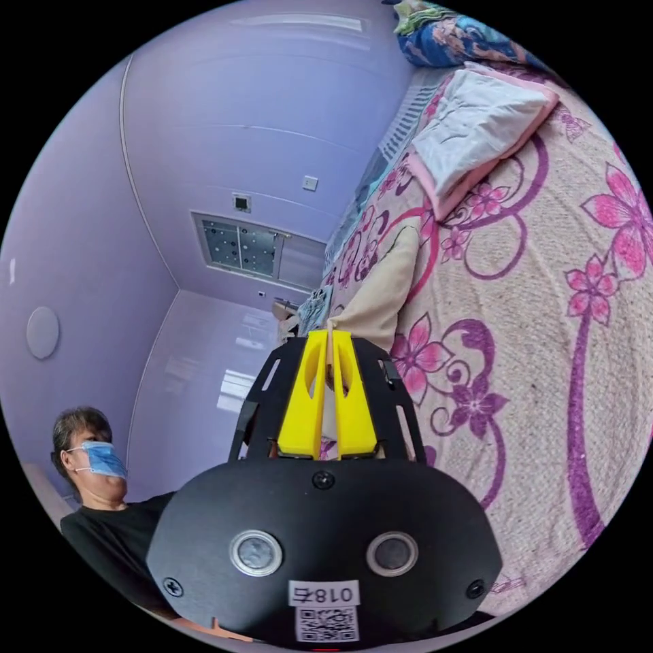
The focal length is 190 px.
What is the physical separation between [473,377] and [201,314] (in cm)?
331.5

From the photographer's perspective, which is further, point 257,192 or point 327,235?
point 327,235

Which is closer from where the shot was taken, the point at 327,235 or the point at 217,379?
the point at 327,235

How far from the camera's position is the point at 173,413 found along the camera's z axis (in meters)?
1.98

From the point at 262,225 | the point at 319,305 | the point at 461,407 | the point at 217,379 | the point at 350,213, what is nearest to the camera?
the point at 461,407

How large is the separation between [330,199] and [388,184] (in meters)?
0.88

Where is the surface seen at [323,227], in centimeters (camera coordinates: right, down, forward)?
(-5.0, -90.4, 148.7)

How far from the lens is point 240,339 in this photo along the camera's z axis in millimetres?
2710

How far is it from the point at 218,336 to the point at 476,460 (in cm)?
308.1

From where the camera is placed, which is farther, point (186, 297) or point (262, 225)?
point (186, 297)

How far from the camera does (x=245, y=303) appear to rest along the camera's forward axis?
2.83 m

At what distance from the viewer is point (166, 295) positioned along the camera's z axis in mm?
2344

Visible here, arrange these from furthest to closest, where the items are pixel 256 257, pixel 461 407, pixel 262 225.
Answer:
1. pixel 256 257
2. pixel 262 225
3. pixel 461 407

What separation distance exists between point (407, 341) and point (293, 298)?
7.714ft

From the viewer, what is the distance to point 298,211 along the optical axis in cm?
136.5

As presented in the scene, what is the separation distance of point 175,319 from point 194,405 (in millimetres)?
1378

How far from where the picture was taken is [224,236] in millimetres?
1680

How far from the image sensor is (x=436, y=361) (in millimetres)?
223

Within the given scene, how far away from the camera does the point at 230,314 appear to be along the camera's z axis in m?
2.81

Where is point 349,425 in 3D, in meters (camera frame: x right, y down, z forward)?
(0.008, 0.033, 0.066)

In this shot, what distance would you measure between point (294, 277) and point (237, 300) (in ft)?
3.95

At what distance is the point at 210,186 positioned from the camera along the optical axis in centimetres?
113.2

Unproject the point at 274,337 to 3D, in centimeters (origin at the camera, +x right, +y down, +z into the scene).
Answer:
(-84.6, 5.3, 288.9)
